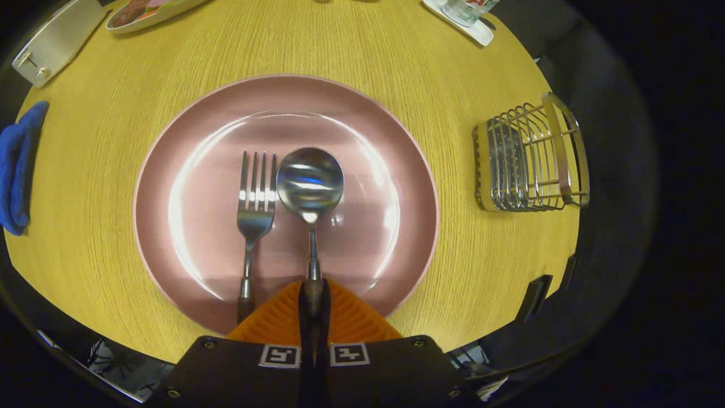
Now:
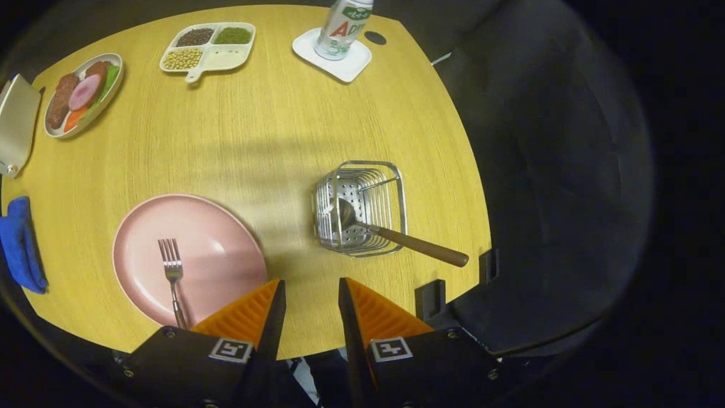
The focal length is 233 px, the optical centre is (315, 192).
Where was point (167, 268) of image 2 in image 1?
[243, 207]
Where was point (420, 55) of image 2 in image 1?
[523, 50]
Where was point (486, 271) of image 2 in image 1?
[565, 278]
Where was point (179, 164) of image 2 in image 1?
[303, 60]
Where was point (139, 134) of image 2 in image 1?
[243, 26]
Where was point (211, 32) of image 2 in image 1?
out of view
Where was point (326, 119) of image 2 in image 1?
[472, 69]
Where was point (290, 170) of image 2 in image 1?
[448, 105]
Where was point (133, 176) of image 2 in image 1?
[221, 65]
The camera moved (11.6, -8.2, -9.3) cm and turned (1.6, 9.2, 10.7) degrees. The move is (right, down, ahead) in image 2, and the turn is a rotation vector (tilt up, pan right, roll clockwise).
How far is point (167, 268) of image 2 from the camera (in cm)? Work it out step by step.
Match in image 1: (243, 207)
Lens distortion: too large to triangulate
Depth by eye ~ 23.3 cm
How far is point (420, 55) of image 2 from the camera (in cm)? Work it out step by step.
Match in image 1: (523, 50)
Lens distortion: too large to triangulate
Depth by eye ~ 45.5 cm
